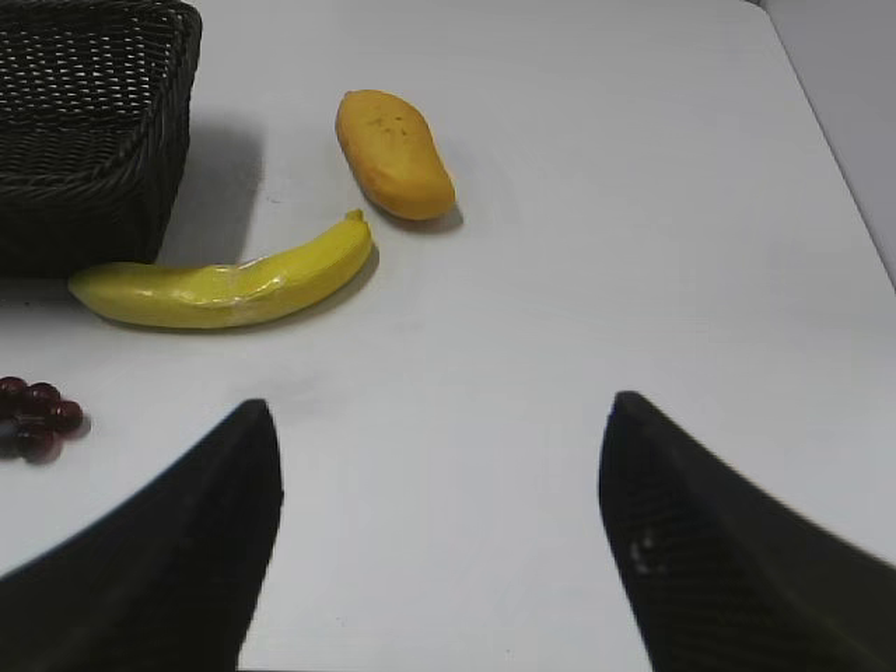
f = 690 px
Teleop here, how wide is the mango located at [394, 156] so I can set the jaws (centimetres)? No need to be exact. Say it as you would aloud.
Six centimetres.
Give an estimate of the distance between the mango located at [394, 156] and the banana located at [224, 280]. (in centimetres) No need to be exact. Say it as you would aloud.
Thirteen centimetres.
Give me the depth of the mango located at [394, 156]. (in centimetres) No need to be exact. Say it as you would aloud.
Forty-four centimetres.
